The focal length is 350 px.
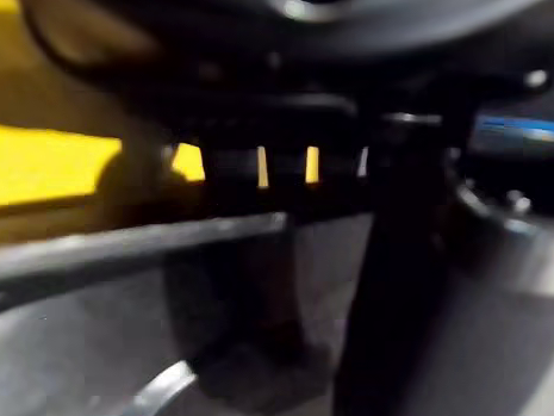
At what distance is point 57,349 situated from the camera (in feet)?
0.205

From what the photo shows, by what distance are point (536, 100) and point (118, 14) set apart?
57mm

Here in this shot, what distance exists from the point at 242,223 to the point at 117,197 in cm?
2.1

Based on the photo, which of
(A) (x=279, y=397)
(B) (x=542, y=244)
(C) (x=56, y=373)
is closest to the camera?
(B) (x=542, y=244)

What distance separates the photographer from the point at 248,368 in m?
0.079

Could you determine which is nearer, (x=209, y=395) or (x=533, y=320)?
(x=533, y=320)

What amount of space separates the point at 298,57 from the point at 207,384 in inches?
2.66

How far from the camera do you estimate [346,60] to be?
1.80 inches

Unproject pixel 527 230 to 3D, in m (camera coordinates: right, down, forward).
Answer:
(0.028, 0.003, 0.039)

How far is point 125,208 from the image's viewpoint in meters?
0.058

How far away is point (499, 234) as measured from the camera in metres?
0.040

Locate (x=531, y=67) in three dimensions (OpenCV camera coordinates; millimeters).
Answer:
(33, -18, 47)

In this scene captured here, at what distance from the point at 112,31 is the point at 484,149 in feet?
0.179

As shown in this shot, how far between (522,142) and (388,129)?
0.021m

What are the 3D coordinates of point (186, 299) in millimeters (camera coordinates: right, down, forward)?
(-18, 18, 70)

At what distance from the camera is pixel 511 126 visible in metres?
0.055

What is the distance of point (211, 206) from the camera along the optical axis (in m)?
0.068

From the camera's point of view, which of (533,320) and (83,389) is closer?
(533,320)

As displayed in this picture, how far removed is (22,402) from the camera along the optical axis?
0.200 ft

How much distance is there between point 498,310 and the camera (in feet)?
0.139

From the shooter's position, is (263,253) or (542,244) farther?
(263,253)

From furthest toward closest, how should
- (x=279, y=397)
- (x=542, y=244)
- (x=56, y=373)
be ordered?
(x=279, y=397) > (x=56, y=373) > (x=542, y=244)
